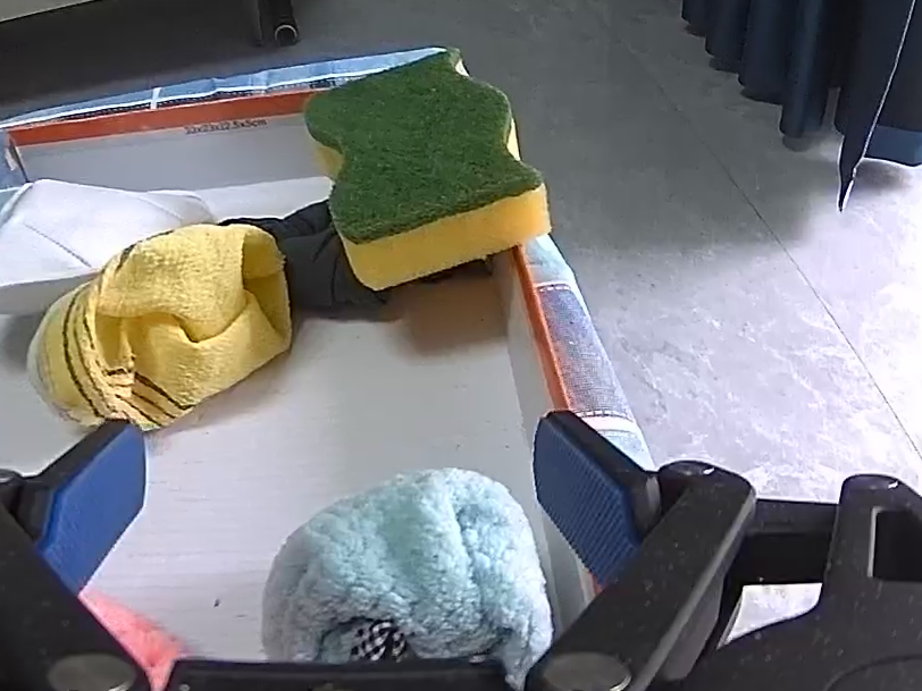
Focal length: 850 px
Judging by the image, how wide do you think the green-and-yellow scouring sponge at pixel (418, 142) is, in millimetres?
65
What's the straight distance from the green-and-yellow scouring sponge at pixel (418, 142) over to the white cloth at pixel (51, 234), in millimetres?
144
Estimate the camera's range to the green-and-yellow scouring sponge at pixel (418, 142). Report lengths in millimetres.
291
